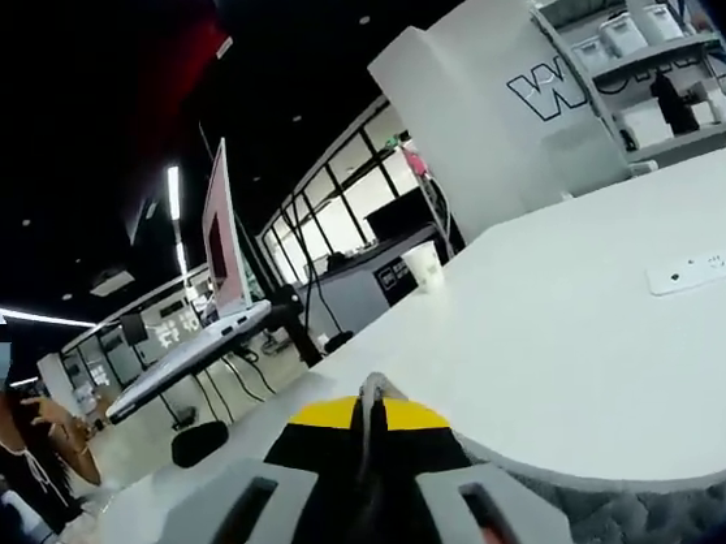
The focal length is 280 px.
What distance is the point at (x=245, y=320) from the camera at? A rough figure will do. Say it as you would aloud. Thirty-one centimetres.
Is the point at (x=320, y=156) farther from the camera than the point at (x=522, y=299), or is it the other way around? The point at (x=320, y=156).
How far off is the point at (x=420, y=134) from whoever took this picture? A rough figure will do. Say it as you would aloud. Two hundred thirty centimetres.
Estimate depth: the point at (x=396, y=320). A rough figure will do. Say it as you would aloud. Forty-six centimetres.
Tell me how far into the scene the point at (x=152, y=387) sits, measured from the camera. A rough figure will do. Say it as you would aloud. Twenty-two centimetres.
Range to the point at (x=396, y=167)? A rough figure will do. Say it as you would aloud. Three hundred fifty centimetres.
